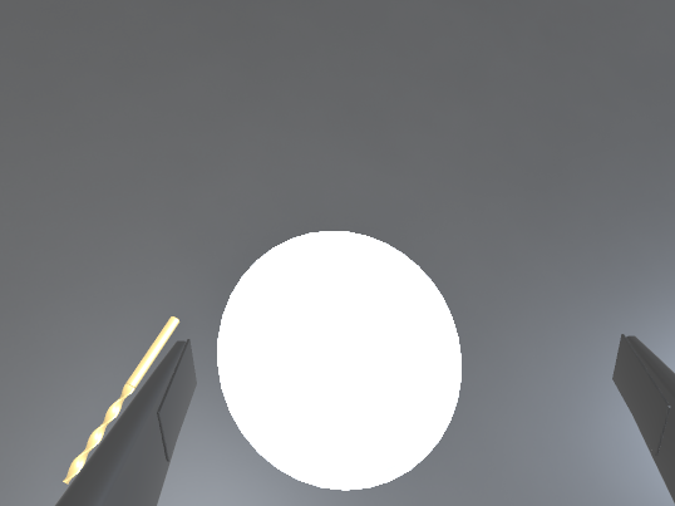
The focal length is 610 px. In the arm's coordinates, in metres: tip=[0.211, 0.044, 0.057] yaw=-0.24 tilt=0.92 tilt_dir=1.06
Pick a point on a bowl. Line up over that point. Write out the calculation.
Bowl: at (339, 360)
Where the gripper would land if lowered straight down: (328, 397)
Gap right in the image ≈ 0.004 m
Gap up in the image ≈ 0.012 m
Image right, in the arm's axes = (cos(yaw), sin(yaw)) = (cos(-0.24), sin(-0.24)) = (0.971, -0.238)
Image up, in the arm's axes = (-sin(yaw), cos(yaw)) = (0.238, 0.971)
Move = gap right × image right + gap up × image up = 0.004 × (0.971, -0.238) + 0.012 × (0.238, 0.971) = (0.007, 0.011) m
Goal = tip + move = (0.211, 0.044) + (0.007, 0.011) = (0.218, 0.055) m
Length of the move = √(0.007² + 0.011²) = 0.013 m
Lined up already (within 0.02 m)? 0.013 < 0.02, so yes
